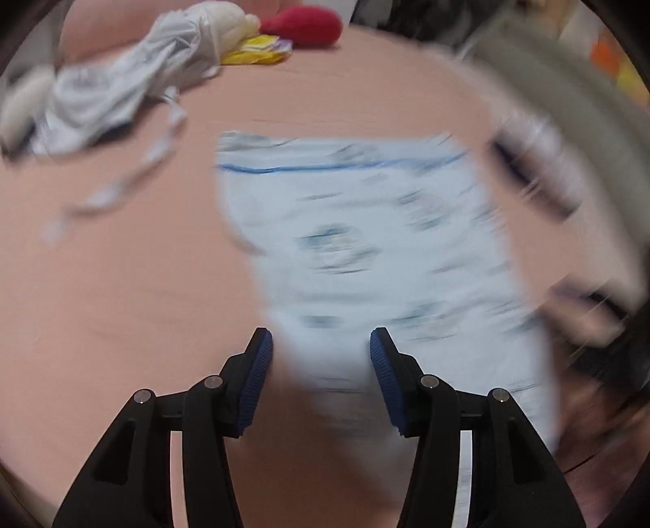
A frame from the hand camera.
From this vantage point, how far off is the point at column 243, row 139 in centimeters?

19.4 cm

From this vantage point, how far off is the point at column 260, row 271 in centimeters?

14.2 cm

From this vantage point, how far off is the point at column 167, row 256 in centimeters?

14.2 cm

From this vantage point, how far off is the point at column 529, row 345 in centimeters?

12.9 cm

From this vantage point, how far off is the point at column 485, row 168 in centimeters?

21.0 cm

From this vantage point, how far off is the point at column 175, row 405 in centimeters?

6.5 cm

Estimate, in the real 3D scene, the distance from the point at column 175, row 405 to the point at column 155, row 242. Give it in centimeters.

12.2 cm

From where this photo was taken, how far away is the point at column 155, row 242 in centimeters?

14.5 cm

